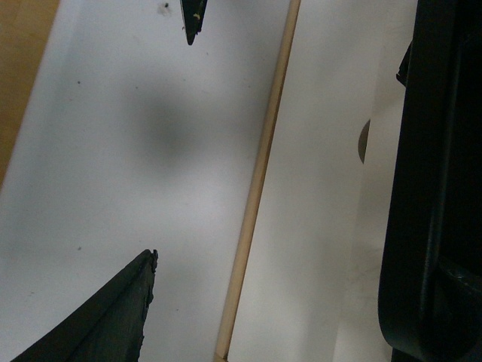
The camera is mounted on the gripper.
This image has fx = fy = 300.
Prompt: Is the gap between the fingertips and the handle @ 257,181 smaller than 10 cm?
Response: No.

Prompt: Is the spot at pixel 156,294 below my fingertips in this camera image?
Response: Yes.

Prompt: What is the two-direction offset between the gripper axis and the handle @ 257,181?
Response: Right by 0.5 cm and down by 5.9 cm.

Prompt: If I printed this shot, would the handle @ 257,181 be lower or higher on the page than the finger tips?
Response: Higher.

